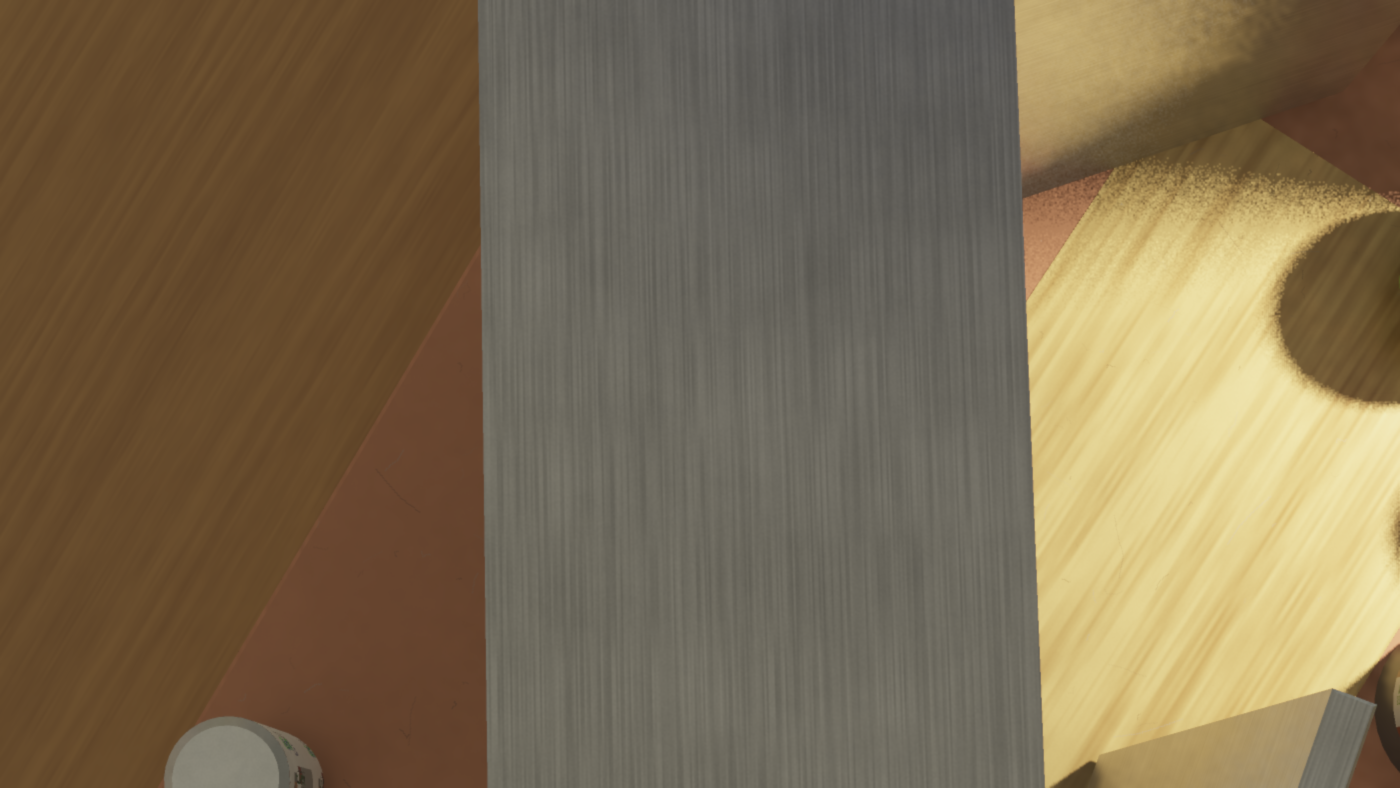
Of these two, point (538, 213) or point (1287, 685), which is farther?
point (1287, 685)

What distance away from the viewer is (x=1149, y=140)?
1.445 m

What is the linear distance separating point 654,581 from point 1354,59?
62.0 centimetres

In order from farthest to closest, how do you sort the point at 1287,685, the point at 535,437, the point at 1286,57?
the point at 1287,685
the point at 1286,57
the point at 535,437

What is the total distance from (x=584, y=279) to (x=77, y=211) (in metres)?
1.258

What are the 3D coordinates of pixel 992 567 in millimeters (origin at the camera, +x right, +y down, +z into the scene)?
(87, 52, 926)

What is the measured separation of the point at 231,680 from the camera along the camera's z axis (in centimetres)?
145.0

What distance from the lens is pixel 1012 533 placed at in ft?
3.043

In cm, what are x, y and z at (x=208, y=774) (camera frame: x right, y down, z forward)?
(-20.6, 16.0, 131.0)

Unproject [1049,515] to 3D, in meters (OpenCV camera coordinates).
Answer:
(0.164, 0.057, 1.463)

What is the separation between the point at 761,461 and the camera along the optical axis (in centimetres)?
93.1

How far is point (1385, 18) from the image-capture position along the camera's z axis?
135.0cm

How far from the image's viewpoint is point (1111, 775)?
1369 mm

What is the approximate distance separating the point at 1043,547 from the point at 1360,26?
0.285m

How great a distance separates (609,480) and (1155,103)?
0.511m

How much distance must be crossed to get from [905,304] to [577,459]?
0.358ft

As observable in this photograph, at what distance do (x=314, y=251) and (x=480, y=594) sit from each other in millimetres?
716

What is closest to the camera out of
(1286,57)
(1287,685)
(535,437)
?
(535,437)

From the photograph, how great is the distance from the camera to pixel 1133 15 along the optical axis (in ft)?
3.861

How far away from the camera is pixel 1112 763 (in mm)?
1381

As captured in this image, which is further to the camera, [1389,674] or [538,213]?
[1389,674]

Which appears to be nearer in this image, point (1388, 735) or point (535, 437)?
point (535, 437)

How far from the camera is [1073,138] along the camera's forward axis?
1.377 metres
